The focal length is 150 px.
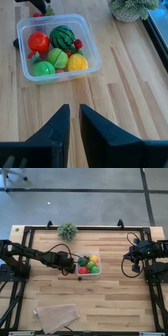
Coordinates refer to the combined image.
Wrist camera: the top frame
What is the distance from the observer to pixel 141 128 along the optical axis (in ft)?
1.27

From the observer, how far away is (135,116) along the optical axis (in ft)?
1.30

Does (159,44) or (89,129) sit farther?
(159,44)

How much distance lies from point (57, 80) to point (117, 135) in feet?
1.01

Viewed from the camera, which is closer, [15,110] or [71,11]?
[15,110]

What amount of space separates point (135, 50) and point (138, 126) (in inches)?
9.43

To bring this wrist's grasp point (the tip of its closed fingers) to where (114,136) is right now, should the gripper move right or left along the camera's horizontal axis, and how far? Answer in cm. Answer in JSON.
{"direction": "right", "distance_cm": 1.9}

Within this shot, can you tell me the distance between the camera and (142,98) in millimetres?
426

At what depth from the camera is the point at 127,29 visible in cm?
53.7

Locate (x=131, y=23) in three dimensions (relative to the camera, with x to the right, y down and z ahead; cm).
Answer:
(16.2, -21.0, 55.5)

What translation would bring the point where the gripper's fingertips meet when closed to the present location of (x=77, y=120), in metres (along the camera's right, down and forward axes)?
(-0.010, 0.066, 0.246)

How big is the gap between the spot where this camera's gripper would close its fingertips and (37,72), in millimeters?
267

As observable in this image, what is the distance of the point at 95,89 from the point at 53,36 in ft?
0.57

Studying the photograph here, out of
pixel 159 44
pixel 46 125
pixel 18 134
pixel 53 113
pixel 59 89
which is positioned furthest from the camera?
pixel 159 44

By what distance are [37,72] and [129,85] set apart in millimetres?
249

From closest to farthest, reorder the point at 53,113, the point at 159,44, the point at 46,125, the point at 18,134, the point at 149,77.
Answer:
the point at 46,125
the point at 18,134
the point at 53,113
the point at 149,77
the point at 159,44

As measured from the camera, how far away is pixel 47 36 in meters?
0.44

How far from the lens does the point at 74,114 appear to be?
1.188 feet

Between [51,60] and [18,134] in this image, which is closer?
[18,134]

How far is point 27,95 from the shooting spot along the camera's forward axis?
35.6 centimetres

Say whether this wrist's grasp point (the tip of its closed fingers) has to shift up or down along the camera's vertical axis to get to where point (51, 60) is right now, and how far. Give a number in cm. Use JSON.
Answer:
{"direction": "up", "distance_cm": 7.8}

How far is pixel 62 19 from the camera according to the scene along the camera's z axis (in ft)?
1.30

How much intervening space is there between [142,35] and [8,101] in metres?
0.47

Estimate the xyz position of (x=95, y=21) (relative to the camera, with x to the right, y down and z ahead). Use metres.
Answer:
(0.035, -0.212, 0.524)

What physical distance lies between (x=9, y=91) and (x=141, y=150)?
367 millimetres

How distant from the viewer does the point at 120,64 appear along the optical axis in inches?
18.22

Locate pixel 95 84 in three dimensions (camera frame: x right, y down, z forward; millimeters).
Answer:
(27, 2, 412)
